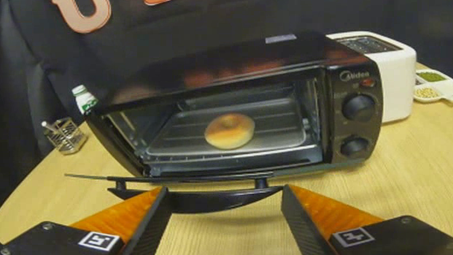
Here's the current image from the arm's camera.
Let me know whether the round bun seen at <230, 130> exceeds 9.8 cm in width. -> no
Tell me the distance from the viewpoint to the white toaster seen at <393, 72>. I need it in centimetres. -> I'd estimate 29.7 cm.
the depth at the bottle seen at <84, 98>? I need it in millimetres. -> Roughly 586 mm.
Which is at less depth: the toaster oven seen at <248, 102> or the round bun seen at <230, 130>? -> Pretty sure it's the round bun.
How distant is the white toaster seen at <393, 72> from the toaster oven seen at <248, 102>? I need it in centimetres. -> They're about 26.4 cm apart.
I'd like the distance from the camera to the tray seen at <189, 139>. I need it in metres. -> It's roughly 0.366 m from the lens.
